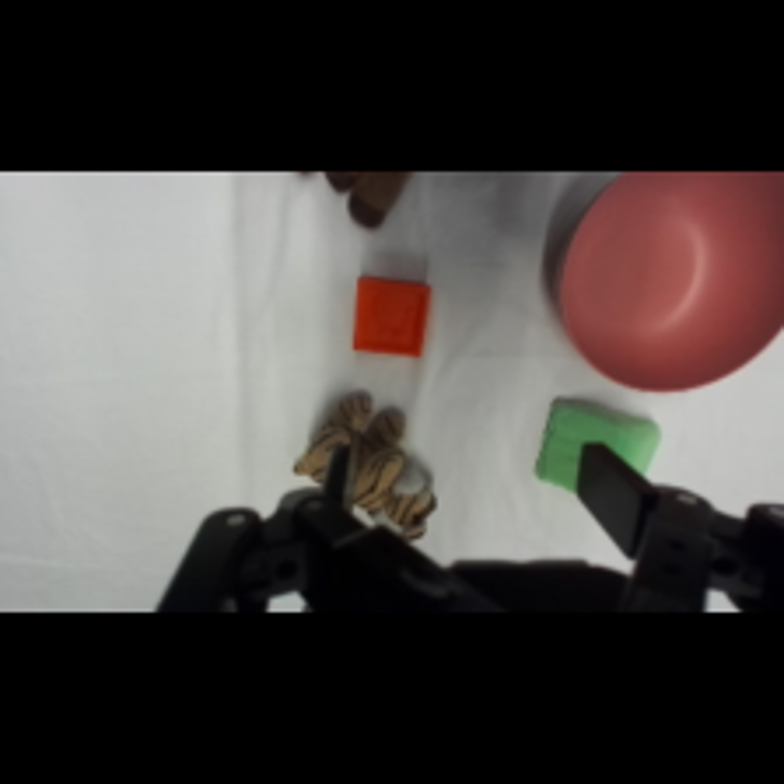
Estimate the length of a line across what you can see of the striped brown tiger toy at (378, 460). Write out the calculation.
True size ≈ 11.1 cm
Endpoints: (323, 427), (428, 491)
Apparent size = sqrt((428 - 323)^2 + (491 - 427)^2) = 123 px
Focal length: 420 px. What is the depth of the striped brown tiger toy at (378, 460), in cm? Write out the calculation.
Distance from the camera = focal length * true size / apparent size = 420 * 11.1 / 123 = 37.9 cm
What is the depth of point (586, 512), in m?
0.439
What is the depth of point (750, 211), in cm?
31.7
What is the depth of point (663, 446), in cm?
41.5
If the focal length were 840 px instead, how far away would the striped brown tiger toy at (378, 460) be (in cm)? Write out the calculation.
Distance from the camera = focal length * true size / apparent size = 840 * 11.1 / 123 = 75.8 cm
